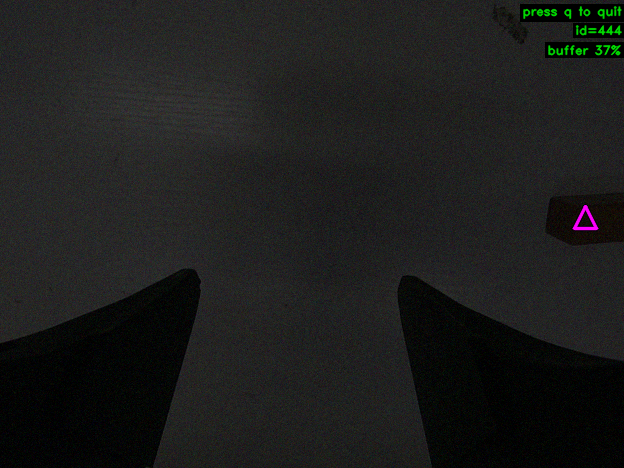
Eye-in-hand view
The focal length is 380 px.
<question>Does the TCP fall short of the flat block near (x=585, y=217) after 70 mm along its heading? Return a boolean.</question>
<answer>True</answer>
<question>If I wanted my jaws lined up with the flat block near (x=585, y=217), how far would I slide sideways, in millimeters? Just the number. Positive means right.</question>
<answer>199</answer>
